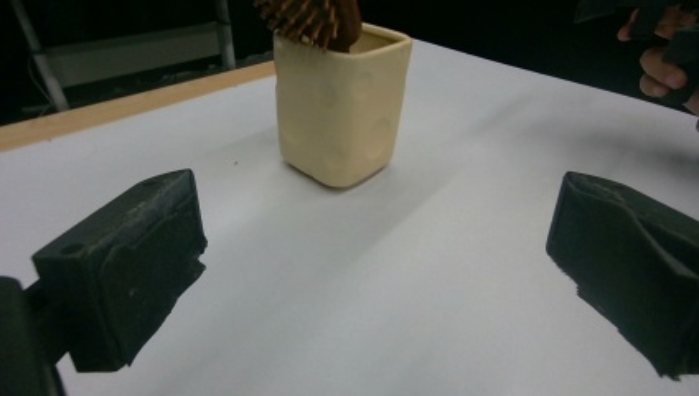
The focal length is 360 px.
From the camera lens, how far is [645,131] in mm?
436

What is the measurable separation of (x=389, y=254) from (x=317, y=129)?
0.10m

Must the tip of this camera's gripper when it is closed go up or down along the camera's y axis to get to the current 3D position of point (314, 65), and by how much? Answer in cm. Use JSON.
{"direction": "up", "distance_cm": 9.1}

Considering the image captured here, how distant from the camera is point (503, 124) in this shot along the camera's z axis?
419mm

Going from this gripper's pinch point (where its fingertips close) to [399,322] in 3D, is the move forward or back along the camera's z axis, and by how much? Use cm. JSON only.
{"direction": "forward", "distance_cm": 9.2}

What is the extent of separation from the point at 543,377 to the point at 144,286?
0.20 metres

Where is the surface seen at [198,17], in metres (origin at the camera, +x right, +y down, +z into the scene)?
(-0.768, -0.920, 1.807)

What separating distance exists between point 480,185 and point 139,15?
1.93m

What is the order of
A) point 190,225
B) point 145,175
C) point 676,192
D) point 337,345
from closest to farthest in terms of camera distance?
point 190,225
point 337,345
point 145,175
point 676,192

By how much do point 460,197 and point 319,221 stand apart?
12.3 centimetres

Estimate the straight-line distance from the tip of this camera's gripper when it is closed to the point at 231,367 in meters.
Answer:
0.12

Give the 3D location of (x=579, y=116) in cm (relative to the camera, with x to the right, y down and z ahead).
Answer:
(29.6, -10.5, 45.7)

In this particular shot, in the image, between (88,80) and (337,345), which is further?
(88,80)

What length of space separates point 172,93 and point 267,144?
21.1 centimetres

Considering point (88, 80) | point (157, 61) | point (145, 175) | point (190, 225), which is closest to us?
point (190, 225)

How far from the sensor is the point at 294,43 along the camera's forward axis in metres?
0.24

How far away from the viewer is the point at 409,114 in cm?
42.2

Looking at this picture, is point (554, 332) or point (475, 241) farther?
point (475, 241)

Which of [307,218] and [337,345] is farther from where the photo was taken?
[307,218]

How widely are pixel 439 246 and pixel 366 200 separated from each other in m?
0.07

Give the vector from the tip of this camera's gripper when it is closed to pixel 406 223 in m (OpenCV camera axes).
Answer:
(0.033, 0.017, 0.158)

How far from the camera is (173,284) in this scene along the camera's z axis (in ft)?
0.25

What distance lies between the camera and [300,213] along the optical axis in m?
0.27

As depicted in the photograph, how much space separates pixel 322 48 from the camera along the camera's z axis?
0.23 meters

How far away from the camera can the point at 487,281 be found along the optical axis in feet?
0.76

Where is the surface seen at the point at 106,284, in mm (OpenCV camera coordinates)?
(-40, 14, 58)

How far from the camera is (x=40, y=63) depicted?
1.23 metres
